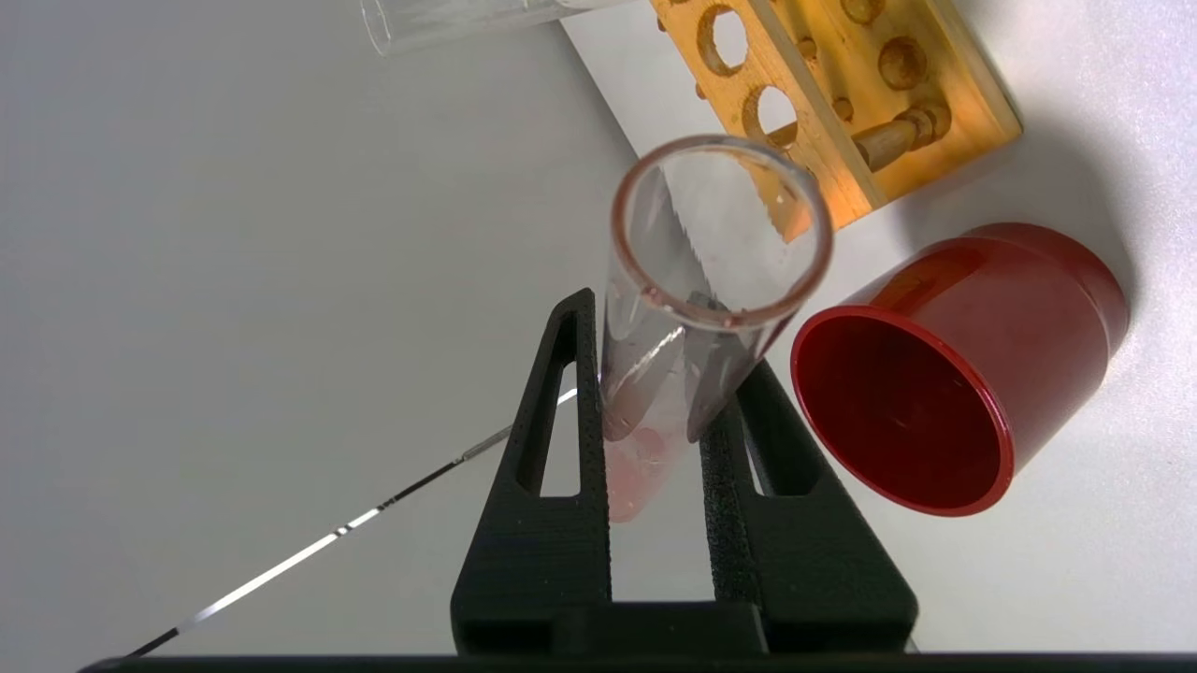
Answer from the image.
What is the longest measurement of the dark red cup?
Roughly 11.4 cm

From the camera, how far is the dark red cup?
Roughly 17.8 cm

